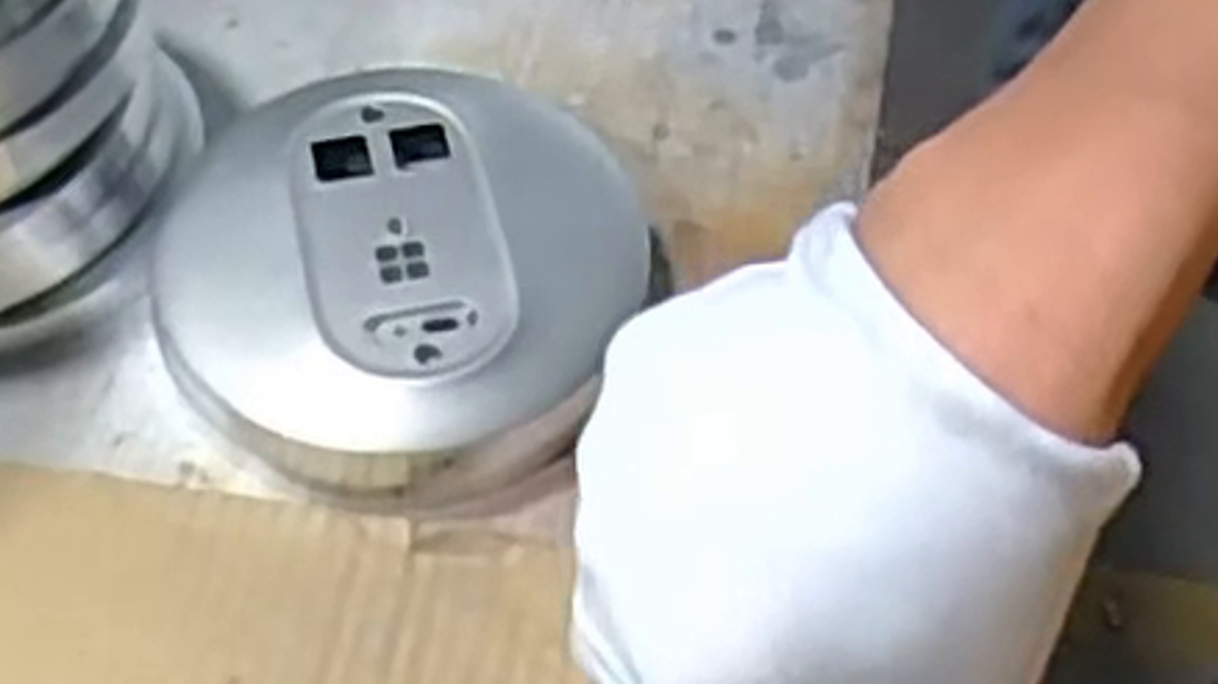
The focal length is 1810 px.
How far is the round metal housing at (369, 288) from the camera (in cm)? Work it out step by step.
Endpoints: (148, 288), (653, 288)
Physical size: about 14.4 cm
Size in pixels = 653 - 148 = 505 px
Distance from the camera = focal length * physical size / size in pixels = 1810 * 14.4 / 505 = 51.6 cm
